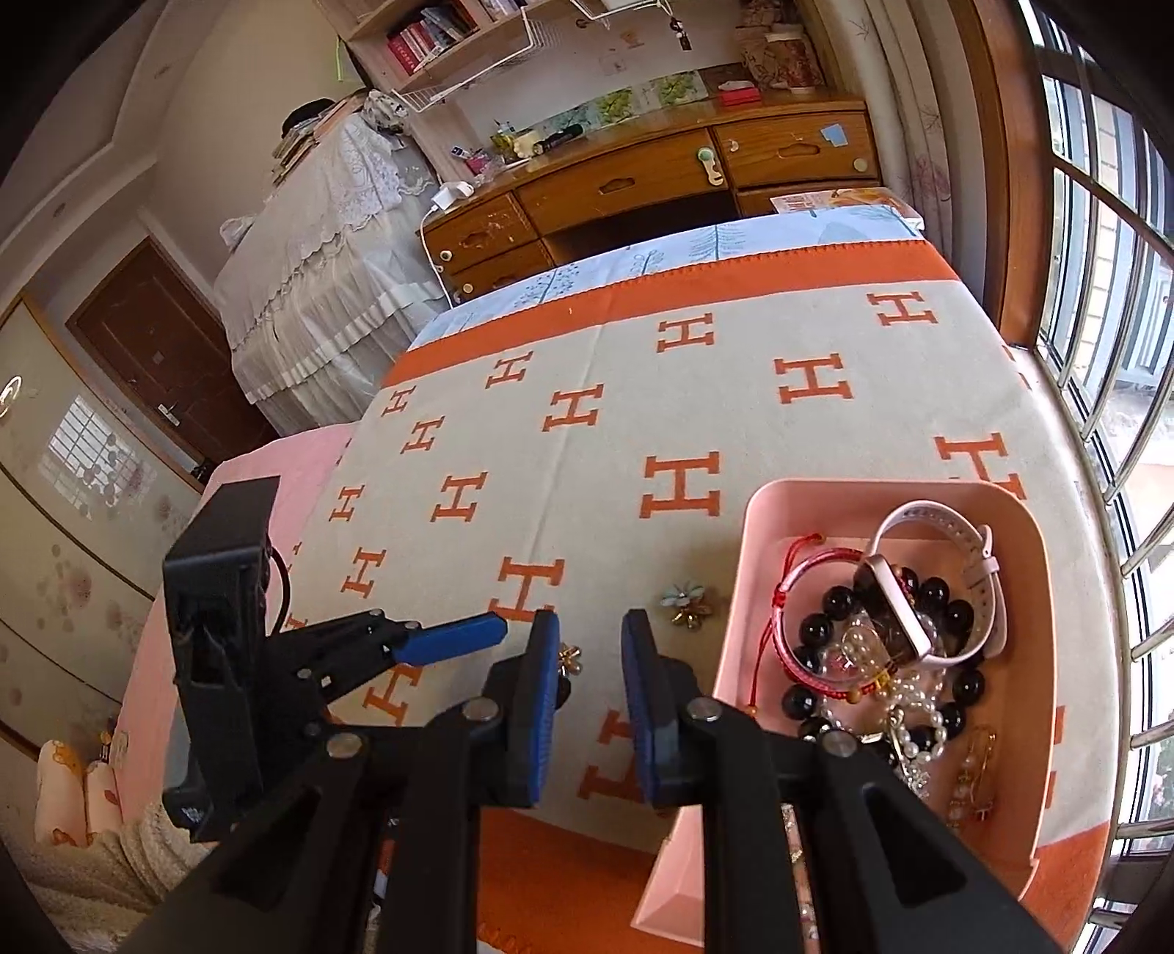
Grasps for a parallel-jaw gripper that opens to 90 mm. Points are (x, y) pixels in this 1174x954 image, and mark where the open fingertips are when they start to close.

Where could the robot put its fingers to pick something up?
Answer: [[682, 641], [693, 572]]

